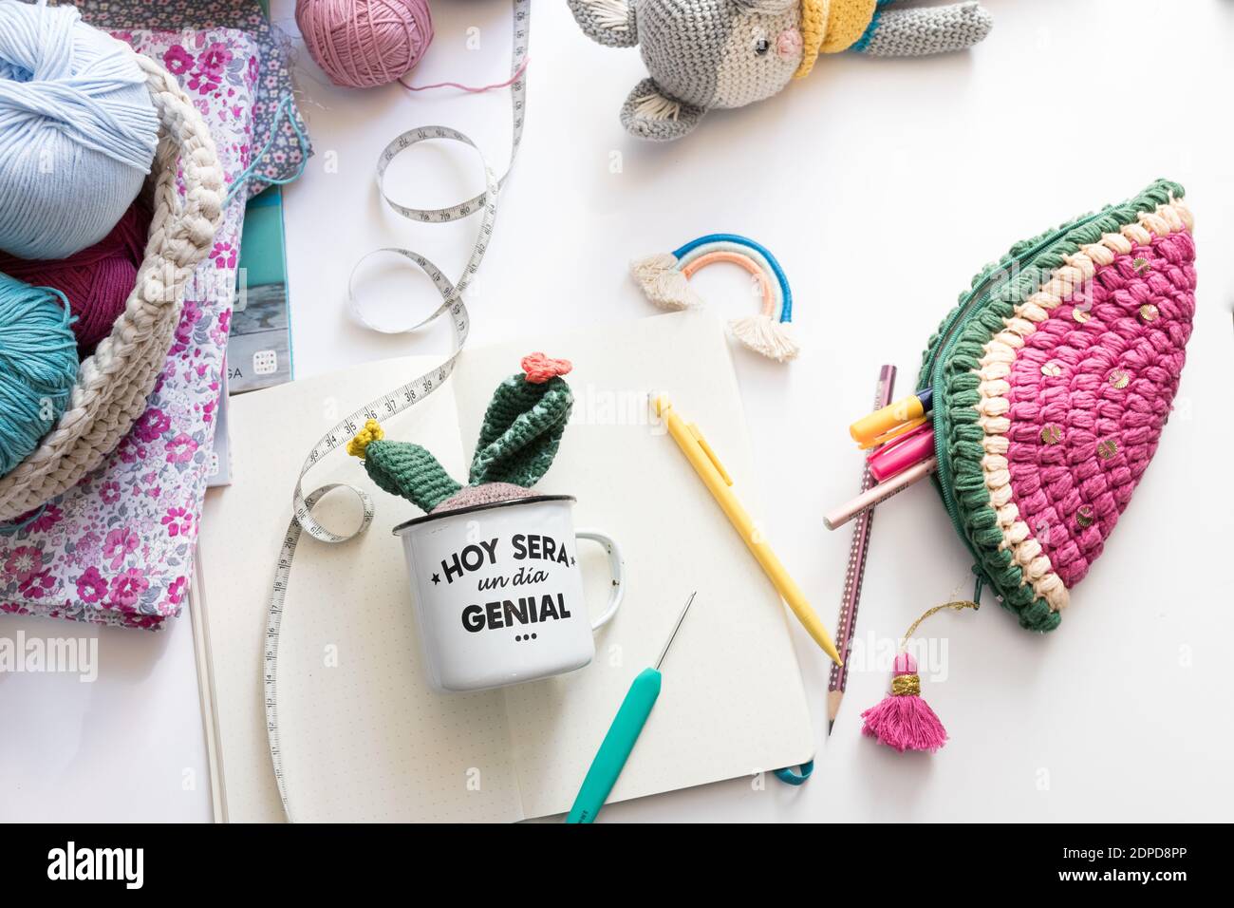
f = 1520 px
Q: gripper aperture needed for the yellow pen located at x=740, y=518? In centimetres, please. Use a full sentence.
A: A grasp on the yellow pen located at x=740, y=518 requires a jaw opening of about 0.9 centimetres.
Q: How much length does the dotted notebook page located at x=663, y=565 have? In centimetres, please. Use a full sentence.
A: The object referred to as the dotted notebook page located at x=663, y=565 is roughly 21.4 centimetres long.
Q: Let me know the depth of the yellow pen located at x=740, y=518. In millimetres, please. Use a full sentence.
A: From where the picture was taken, the yellow pen located at x=740, y=518 is about 694 millimetres away.
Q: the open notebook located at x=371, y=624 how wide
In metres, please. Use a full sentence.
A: The open notebook located at x=371, y=624 is approximately 0.251 metres in width.
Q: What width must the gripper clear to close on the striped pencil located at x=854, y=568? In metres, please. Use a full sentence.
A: The true width of the striped pencil located at x=854, y=568 is 0.007 metres.
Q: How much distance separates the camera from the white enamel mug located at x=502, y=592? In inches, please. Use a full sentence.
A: The depth of the white enamel mug located at x=502, y=592 is 24.7 inches.
